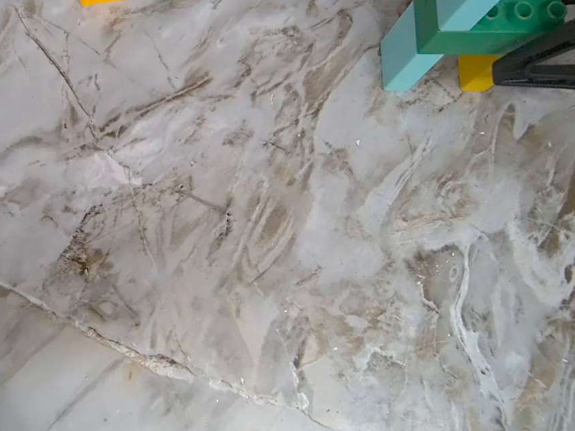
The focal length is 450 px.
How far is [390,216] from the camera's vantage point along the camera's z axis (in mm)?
312

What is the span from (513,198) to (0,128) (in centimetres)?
32.2

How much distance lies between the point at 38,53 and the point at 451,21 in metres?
0.236

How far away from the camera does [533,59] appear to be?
11.34 inches

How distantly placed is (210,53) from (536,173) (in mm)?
213

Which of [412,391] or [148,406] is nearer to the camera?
[148,406]

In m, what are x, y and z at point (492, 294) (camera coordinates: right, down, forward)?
(0.113, 0.045, 0.319)

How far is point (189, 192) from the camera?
0.280 metres

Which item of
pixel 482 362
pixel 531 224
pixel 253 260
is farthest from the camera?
pixel 531 224

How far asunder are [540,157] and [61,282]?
0.304m

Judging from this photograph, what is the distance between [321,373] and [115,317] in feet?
0.406

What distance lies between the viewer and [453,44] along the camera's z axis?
0.291 metres

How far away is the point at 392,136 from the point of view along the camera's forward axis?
325 mm

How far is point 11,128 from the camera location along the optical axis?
25.7cm

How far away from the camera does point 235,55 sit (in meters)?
0.309

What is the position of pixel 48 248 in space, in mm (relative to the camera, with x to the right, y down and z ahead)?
(-143, 18, 248)

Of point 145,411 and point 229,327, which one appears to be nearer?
point 145,411

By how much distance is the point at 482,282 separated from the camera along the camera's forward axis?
31.9 centimetres

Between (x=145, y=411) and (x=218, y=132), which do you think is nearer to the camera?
(x=145, y=411)

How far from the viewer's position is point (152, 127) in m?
0.283

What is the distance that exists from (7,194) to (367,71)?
242mm

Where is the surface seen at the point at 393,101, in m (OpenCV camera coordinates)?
(0.060, -0.066, 0.330)

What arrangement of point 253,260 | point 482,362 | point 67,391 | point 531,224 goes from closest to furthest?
1. point 67,391
2. point 253,260
3. point 482,362
4. point 531,224
